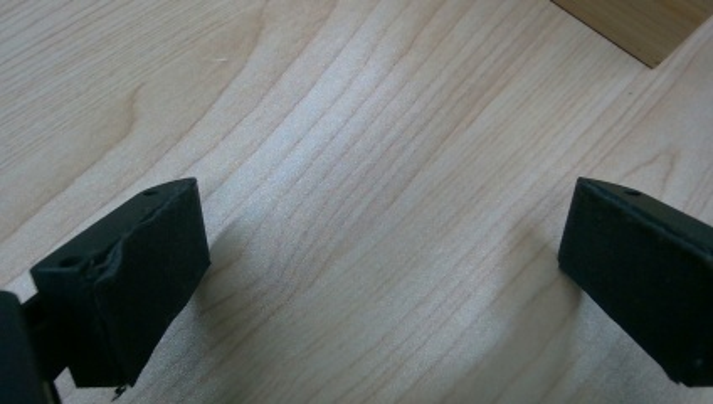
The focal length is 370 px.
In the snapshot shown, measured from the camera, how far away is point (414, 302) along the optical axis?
0.092 m

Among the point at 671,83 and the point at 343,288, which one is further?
the point at 671,83

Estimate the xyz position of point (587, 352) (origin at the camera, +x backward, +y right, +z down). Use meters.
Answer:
(-0.087, 0.055, 0.036)

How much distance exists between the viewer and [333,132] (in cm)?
11.0

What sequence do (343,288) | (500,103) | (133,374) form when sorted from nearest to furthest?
(133,374)
(343,288)
(500,103)

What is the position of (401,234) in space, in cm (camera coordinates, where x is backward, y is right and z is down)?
(-9.8, 1.2, 0.9)

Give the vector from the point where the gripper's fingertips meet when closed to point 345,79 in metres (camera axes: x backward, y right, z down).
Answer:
(-0.006, -0.013, -0.041)

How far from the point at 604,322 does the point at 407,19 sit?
0.362ft

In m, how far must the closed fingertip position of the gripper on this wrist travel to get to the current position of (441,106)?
0.036

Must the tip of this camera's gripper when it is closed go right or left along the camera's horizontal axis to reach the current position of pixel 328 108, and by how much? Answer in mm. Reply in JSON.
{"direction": "left", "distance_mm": 19}

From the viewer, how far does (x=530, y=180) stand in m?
0.104

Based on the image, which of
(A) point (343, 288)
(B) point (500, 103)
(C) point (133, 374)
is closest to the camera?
(C) point (133, 374)

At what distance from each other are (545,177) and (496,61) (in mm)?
44

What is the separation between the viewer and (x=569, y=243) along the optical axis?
0.085m

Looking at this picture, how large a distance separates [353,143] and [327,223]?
0.026 meters

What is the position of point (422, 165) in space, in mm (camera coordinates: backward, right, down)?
(-106, 19, -11)

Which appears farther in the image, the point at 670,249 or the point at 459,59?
the point at 459,59

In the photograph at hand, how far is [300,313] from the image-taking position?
0.090 metres

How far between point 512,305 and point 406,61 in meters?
0.082

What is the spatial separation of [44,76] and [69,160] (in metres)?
0.036

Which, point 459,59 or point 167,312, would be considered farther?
point 459,59

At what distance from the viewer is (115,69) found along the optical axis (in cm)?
11.9

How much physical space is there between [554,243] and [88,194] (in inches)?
5.10

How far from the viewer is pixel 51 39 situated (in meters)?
0.124

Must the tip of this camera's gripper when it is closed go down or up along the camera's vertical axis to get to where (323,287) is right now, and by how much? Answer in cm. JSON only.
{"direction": "down", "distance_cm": 2.0}

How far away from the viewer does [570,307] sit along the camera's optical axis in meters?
0.091

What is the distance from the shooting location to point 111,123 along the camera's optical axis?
111 mm
